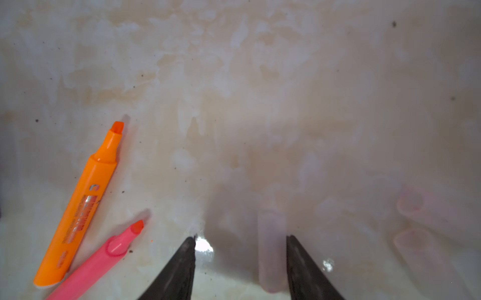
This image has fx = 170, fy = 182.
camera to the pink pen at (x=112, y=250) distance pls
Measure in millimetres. 107 millimetres.
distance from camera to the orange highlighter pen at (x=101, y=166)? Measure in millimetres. 107 millimetres.
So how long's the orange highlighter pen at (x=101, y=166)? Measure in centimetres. 12.0 centimetres.
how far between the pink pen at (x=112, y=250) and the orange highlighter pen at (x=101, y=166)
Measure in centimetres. 5.1 centimetres.
